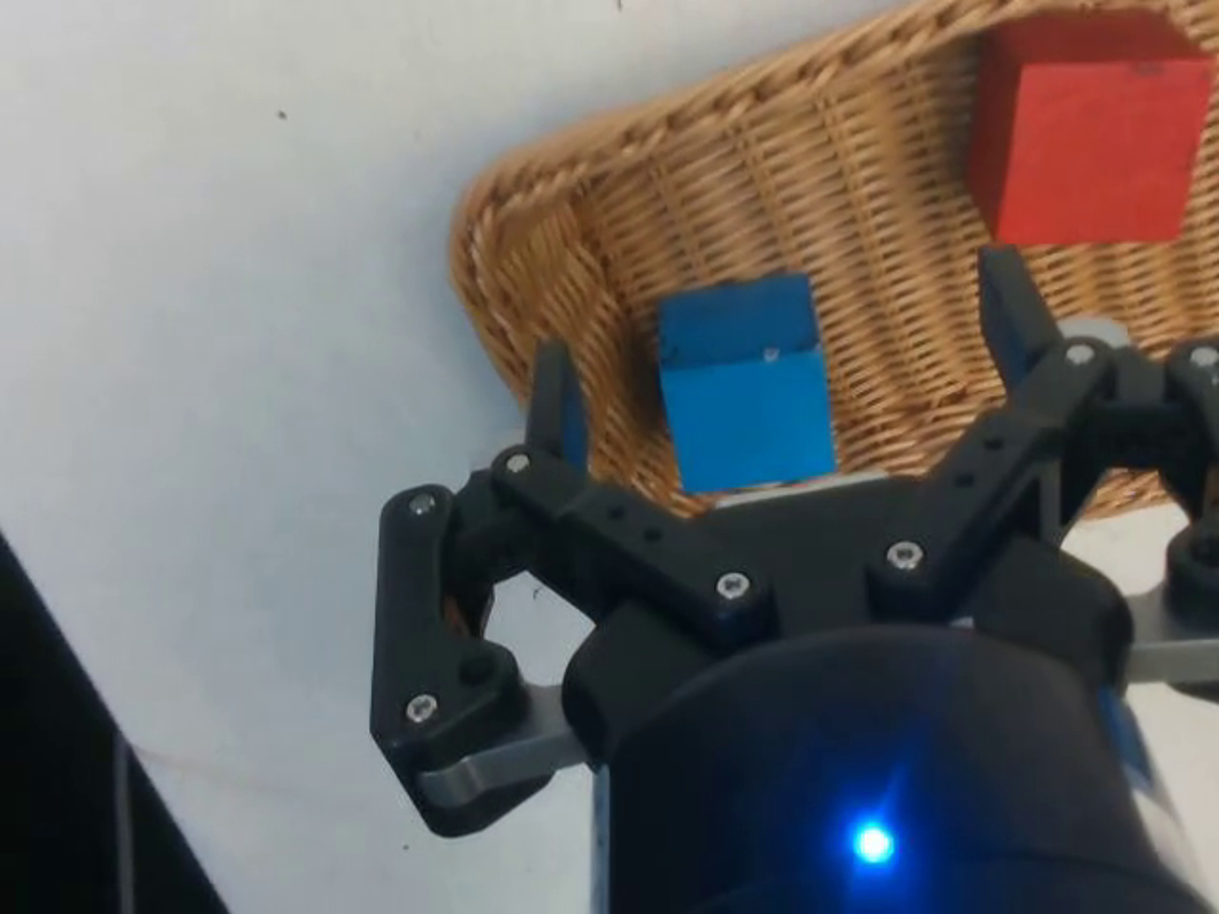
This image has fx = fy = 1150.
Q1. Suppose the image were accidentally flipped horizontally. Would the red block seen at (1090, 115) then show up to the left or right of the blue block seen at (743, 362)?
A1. Left

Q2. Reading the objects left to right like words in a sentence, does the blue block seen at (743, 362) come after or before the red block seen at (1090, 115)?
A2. Before

